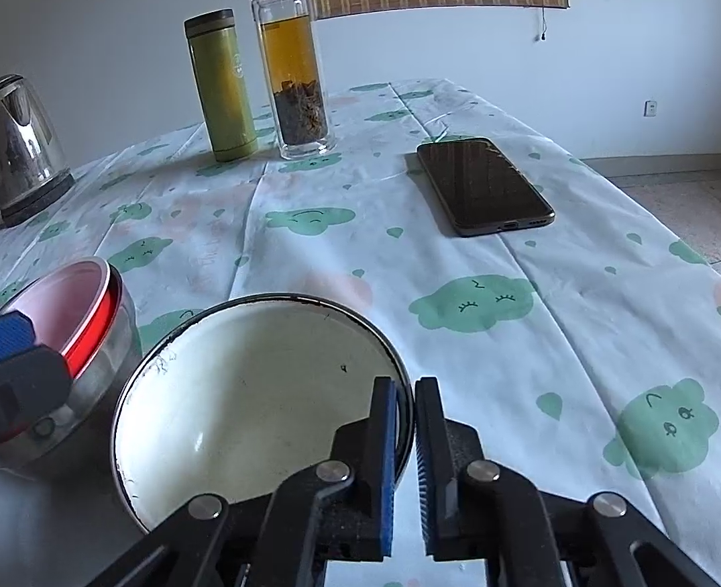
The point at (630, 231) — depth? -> 24.1 cm
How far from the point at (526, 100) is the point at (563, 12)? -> 50.0 cm
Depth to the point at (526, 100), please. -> 169.3 cm
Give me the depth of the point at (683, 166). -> 187.6 cm
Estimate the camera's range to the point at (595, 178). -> 30.5 cm
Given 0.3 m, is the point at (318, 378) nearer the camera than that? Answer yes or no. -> yes
